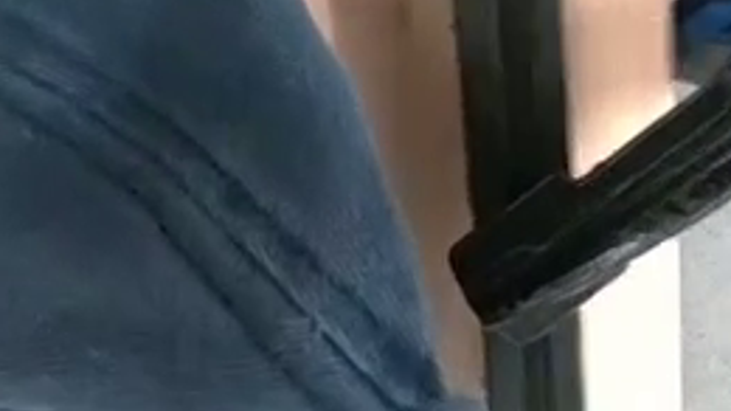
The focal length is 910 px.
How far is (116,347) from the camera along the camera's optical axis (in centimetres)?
10.4

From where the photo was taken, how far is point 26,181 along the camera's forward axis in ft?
0.353

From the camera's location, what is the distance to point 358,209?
0.102 metres

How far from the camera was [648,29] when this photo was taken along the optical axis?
17.2 cm

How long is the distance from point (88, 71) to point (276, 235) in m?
0.029

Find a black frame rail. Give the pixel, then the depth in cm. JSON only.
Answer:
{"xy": [499, 46], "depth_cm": 17.4}

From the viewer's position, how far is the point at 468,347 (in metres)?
0.191

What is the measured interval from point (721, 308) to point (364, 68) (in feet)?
3.169

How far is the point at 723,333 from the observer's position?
1048 mm

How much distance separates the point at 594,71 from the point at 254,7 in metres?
0.087

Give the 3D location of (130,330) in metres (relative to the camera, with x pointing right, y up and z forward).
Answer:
(-0.026, -0.014, 0.104)

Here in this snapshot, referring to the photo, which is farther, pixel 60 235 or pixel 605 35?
pixel 605 35

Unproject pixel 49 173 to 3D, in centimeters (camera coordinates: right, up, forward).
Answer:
(-3.6, 0.3, 10.7)

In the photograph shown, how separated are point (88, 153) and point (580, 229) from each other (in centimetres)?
8.2

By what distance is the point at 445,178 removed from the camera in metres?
0.186

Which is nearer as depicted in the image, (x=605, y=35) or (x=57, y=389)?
(x=57, y=389)

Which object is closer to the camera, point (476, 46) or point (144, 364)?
point (144, 364)

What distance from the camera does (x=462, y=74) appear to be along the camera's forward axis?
18.0 centimetres
